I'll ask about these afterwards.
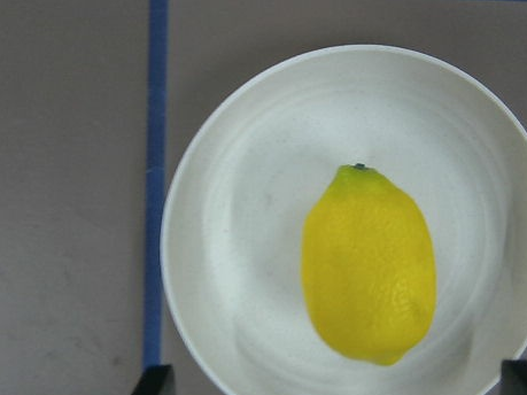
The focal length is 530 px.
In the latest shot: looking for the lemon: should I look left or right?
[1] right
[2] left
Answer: [1] right
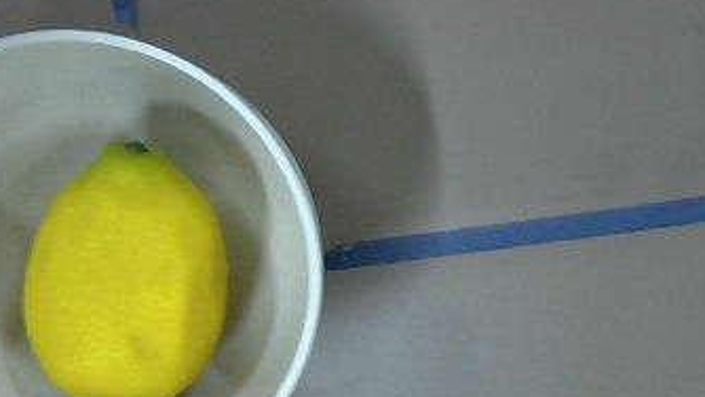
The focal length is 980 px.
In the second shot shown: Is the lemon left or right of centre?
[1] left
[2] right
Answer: [1] left
